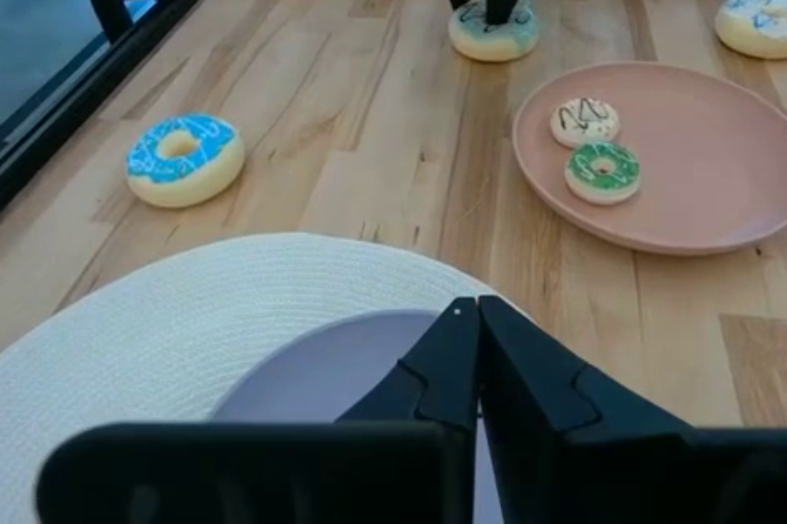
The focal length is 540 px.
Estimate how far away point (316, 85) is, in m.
0.48
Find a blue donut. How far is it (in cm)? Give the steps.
Location: (212, 132)
Edges: (126, 173), (226, 123)
Apparent size = √((226 - 126)² + (173 - 123)²) = 112 px
True size ≈ 7.6 cm
Depth = focal length × true size / apparent size = 540 × 7.6 / 112 = 36.6 cm
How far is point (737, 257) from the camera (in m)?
0.33
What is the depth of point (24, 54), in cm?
233.3
